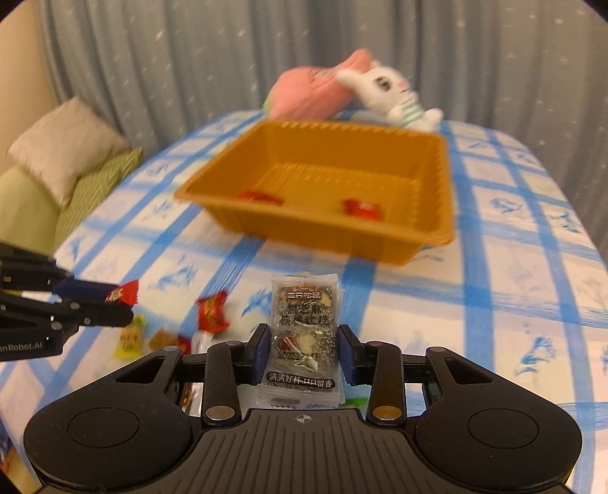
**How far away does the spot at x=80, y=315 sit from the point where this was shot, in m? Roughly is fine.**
~0.13 meters

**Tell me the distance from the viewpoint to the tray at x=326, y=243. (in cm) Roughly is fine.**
~27 centimeters

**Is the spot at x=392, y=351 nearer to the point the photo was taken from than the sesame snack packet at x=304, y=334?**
yep

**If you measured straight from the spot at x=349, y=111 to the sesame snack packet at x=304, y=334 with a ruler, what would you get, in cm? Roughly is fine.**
~63 centimeters

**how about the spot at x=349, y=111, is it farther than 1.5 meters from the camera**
nope

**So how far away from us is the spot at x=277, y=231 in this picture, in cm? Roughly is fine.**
~28 centimeters

